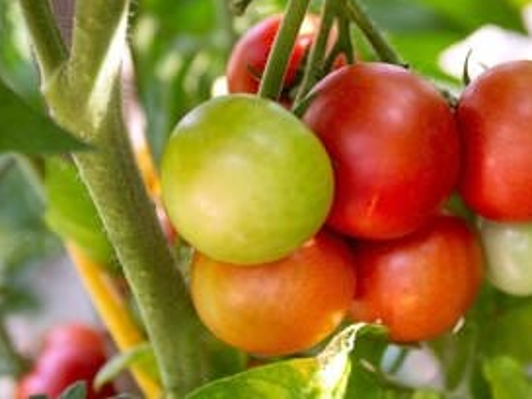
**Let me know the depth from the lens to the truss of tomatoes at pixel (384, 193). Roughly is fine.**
Approximately 0.57 m

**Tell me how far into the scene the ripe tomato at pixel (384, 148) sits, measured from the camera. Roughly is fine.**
Approximately 0.57 m

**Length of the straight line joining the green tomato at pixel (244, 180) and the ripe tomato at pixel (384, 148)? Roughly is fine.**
Approximately 0.05 m

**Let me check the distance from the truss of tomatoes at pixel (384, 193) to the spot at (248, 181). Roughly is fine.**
Approximately 0.05 m

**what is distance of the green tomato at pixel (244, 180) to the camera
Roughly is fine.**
Approximately 0.54 m

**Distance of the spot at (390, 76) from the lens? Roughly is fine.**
Approximately 0.58 m

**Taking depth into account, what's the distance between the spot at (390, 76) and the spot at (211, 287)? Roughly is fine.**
Approximately 0.08 m

